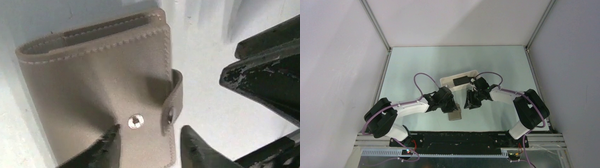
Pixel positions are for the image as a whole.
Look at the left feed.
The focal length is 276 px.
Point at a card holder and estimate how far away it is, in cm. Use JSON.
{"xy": [98, 91], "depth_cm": 14.4}
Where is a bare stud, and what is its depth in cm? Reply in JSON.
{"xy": [135, 122], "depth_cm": 16.7}
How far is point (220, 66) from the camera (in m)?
0.212
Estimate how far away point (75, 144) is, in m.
0.156
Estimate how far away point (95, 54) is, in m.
0.133
